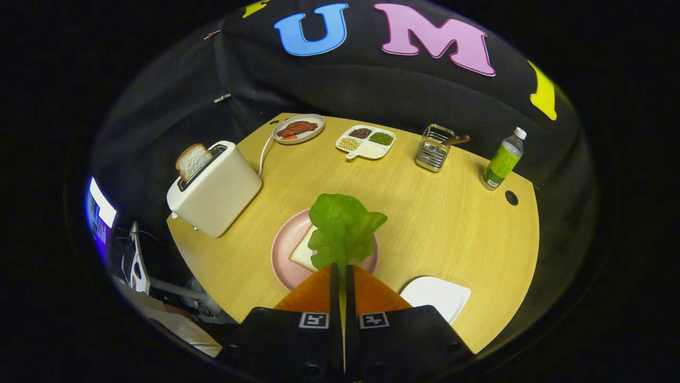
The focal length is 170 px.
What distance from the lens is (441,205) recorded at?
35.0cm

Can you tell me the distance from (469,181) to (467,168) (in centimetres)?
5.7

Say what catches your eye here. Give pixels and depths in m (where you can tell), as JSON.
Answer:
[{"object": "leafy greens", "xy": [342, 229]}, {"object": "wire holder", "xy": [434, 148]}, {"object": "green-labelled bottle", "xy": [503, 159]}, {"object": "white tray", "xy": [435, 295], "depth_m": 0.233}, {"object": "white toaster", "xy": [218, 189], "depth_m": 0.303}, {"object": "pink plate", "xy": [281, 250], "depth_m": 0.300}]

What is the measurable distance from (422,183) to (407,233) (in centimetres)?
15.5

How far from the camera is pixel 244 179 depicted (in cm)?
36.0

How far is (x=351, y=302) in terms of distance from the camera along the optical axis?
0.287 ft

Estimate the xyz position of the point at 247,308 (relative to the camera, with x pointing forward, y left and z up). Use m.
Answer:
(0.242, 0.197, -0.255)

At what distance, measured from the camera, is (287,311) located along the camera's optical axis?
0.067m

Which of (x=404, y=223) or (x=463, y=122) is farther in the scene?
(x=463, y=122)

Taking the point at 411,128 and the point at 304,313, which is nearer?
the point at 304,313

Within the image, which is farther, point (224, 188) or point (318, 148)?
point (318, 148)

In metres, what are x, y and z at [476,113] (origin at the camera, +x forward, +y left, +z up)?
(0.369, -0.422, 0.314)

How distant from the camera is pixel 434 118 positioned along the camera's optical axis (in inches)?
18.92

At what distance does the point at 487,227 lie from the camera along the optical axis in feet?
0.970

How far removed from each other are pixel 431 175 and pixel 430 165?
0.028m

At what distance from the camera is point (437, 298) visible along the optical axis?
0.752 feet

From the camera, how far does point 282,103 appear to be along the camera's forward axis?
28.35 inches

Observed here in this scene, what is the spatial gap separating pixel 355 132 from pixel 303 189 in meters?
0.283
